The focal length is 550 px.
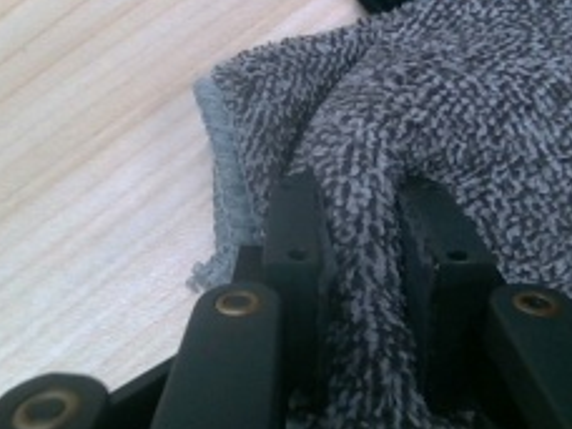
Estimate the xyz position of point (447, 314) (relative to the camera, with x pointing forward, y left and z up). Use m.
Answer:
(0.071, -0.021, -0.013)

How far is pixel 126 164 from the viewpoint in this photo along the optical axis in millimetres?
142

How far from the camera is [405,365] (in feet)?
0.26

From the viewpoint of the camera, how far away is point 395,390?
7.7 cm

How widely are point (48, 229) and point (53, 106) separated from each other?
33 mm

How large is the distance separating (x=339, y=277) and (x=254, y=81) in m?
0.04

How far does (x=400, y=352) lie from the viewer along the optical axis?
78 mm

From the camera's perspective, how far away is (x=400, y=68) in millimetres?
92

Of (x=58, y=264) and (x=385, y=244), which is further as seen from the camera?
(x=58, y=264)

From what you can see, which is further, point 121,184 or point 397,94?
point 121,184

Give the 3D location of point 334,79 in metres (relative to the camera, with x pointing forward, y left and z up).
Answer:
(0.101, -0.009, 0.025)

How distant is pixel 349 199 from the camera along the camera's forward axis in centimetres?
8.2

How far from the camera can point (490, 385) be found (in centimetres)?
6.8

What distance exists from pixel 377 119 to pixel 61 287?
92 millimetres

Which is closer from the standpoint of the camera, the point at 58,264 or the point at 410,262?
the point at 410,262

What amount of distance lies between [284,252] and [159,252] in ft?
0.24

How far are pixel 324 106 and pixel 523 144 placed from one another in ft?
0.11

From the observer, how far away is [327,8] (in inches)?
5.87

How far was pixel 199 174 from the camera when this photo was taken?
0.462 feet

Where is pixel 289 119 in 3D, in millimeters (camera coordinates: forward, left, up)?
(98, -1, 17)
